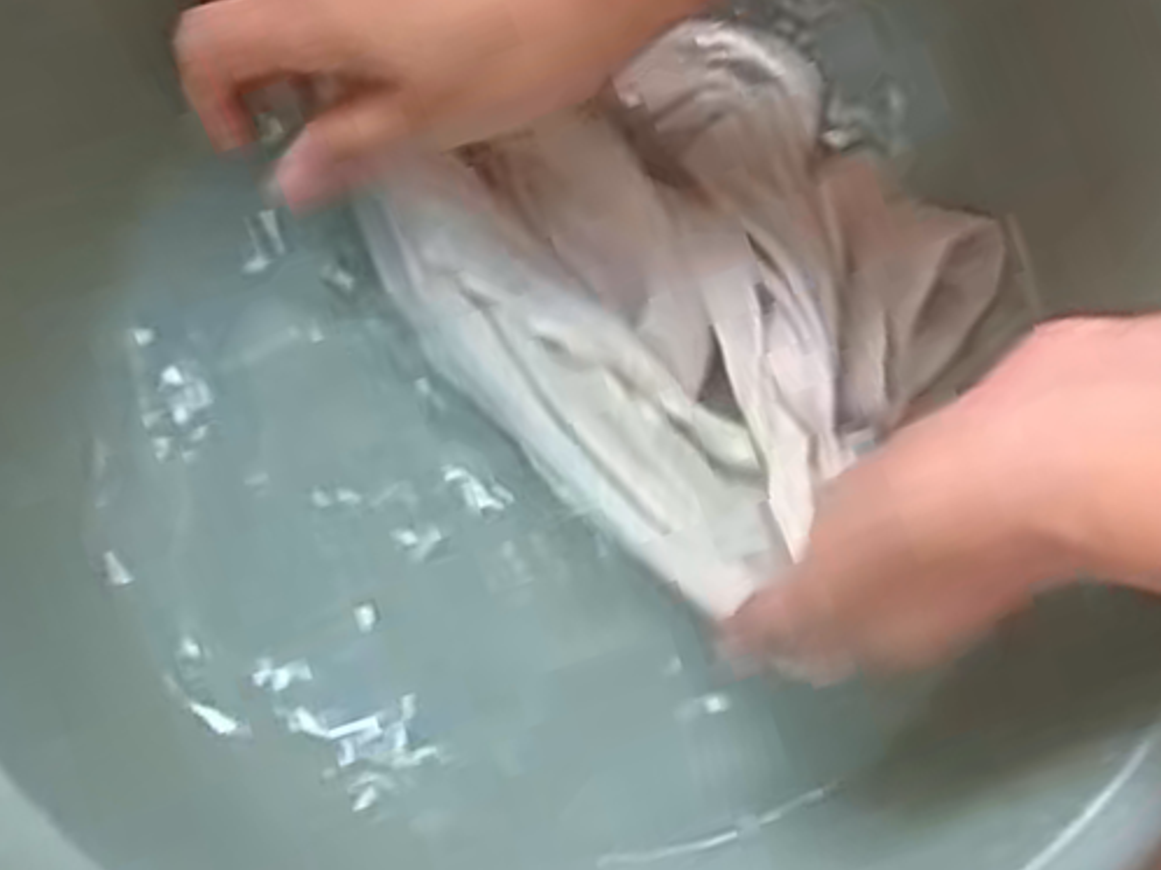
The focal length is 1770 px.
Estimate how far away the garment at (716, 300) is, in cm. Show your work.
Opposite edges: (370, 180), (792, 560)
Real size ~ 15.8 cm
Apparent size = sqrt((792 - 370)**2 + (560 - 180)**2) = 568 px
Depth = focal length * real size / apparent size = 1770 * 15.8 / 568 = 49.2 cm
